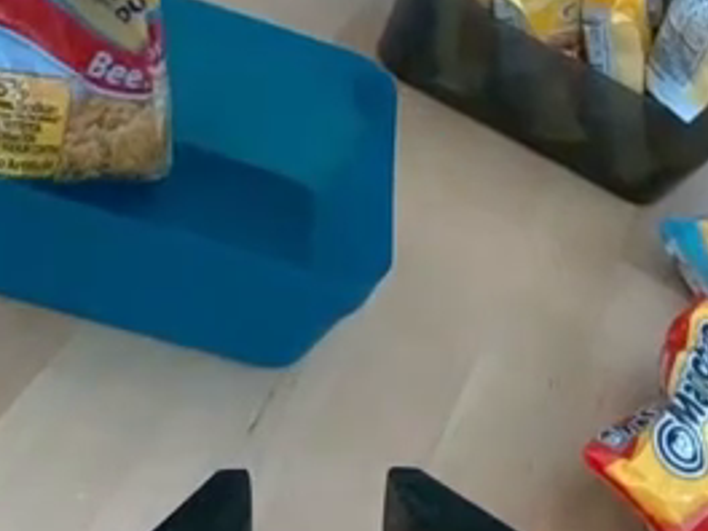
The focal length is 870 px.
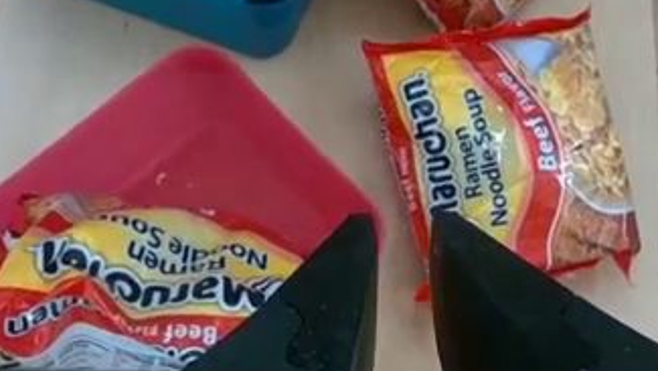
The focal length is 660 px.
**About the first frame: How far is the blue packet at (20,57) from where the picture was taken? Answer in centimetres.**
26.7 cm

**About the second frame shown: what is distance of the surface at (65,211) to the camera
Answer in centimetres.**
24.6 cm

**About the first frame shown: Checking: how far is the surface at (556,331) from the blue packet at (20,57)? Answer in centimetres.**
26.5 cm

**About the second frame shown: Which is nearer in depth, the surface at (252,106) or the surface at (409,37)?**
the surface at (252,106)

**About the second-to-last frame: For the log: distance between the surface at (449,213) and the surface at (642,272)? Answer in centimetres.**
10.9 cm

